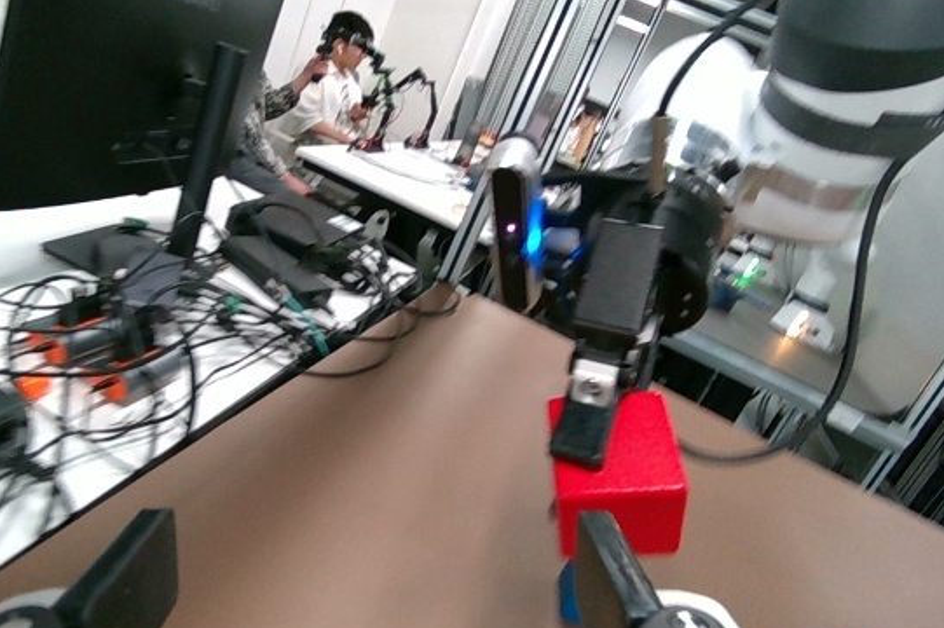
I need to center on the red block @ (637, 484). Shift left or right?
right
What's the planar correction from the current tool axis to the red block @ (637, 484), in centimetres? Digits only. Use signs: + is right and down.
[11.2, 5.2]
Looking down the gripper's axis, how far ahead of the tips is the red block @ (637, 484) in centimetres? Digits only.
14.8
